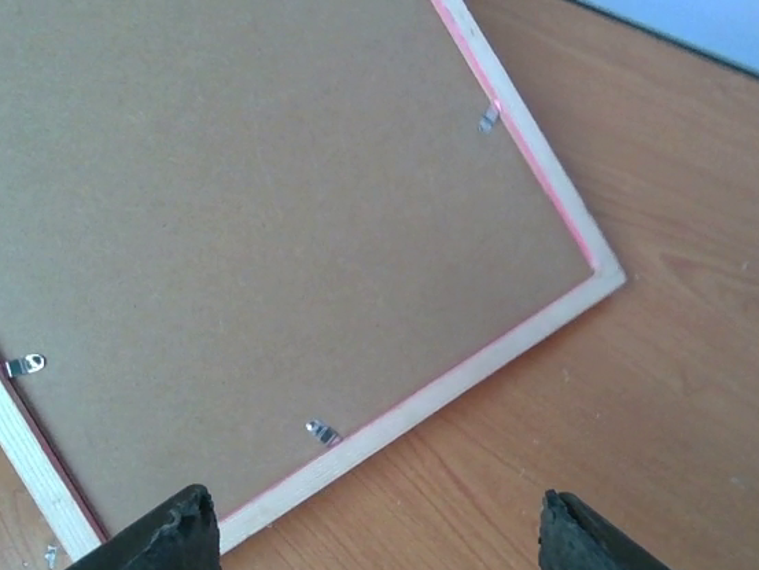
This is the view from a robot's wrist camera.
Which way should the gripper drift, right or left, to steer clear of the brown backing board @ <246, 216>? right
In a 1x2 grid whose cells are indexed by decreasing x, which cell contains the brown backing board @ <246, 216>, column 0 or column 1? column 1
